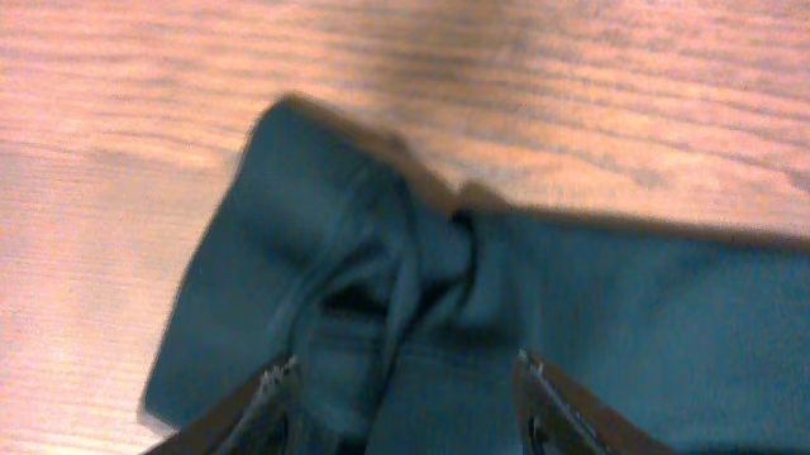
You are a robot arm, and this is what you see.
claw tip to the fabric located at <403, 296> distance:
0.110 meters
